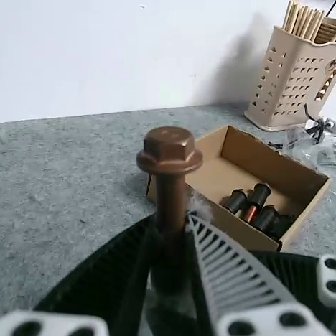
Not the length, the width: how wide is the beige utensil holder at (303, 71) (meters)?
0.132 m
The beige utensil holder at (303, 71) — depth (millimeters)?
504 mm
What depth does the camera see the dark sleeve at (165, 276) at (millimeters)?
124 mm
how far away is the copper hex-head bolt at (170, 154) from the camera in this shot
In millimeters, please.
103 mm
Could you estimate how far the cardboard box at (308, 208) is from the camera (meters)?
0.305 m
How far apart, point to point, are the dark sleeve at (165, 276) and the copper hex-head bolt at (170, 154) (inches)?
2.0 in
